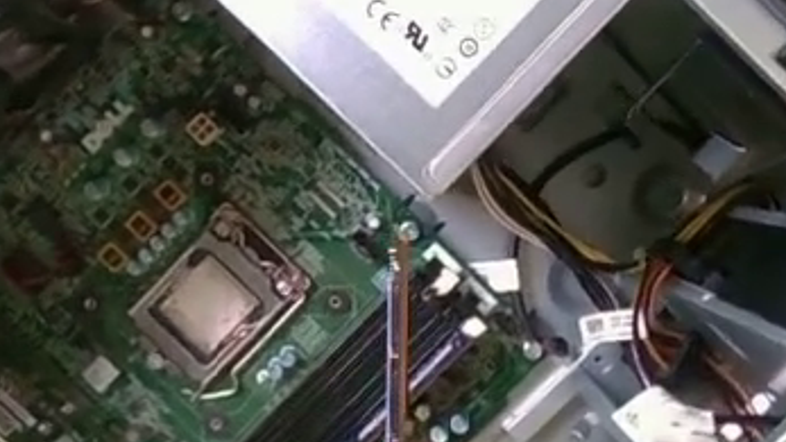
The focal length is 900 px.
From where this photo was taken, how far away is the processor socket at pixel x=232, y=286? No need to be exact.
around 38 centimeters
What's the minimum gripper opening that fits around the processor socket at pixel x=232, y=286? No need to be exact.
around 7 centimeters
